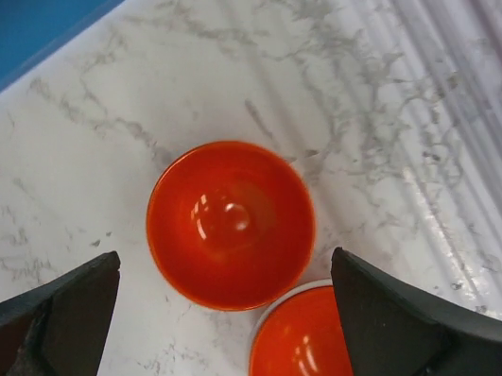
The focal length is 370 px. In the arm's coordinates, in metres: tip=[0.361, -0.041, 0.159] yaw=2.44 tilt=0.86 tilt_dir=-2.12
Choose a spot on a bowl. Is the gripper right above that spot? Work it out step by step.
Bowl: pixel (230, 221)
Going straight down, the gripper lands at: (254, 232)
Offset right in the image ~ -0.018 m
Offset up in the image ~ 0.008 m
Image right, in the arm's axes = (cos(yaw), sin(yaw)) = (cos(2.44), sin(2.44)) = (-0.764, 0.645)
Image up, in the arm's axes = (-sin(yaw), cos(yaw)) = (-0.645, -0.764)
Move = offset right * image right + offset up * image up = -0.018 * (-0.764, 0.645) + 0.008 * (-0.645, -0.764) = (0.009, -0.018) m
New position = tip + move = (0.361, -0.041) + (0.009, -0.018) = (0.370, -0.059) m
Length of the move = sqrt(0.009**2 + (-0.018)**2) = 0.02012 m
Lined up (within 0.02 m)? 0.02012 >= 0.02, so no
